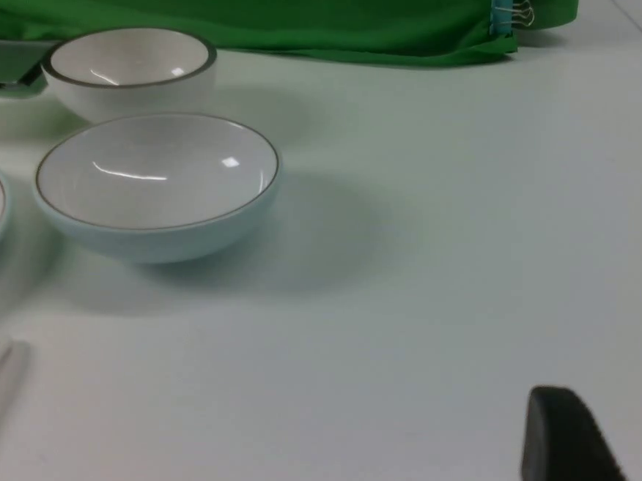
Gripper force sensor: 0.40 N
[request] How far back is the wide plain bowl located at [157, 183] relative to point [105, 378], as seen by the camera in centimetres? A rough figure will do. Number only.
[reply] 14
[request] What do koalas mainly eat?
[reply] Eucalyptus leaves
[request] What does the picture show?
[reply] A white table with a few pale bowls on the left, green fabric along the back, and a dark gripper finger at the lower right.
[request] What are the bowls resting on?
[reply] A white table
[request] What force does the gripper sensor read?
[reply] 0.40 N
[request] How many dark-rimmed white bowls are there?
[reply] One
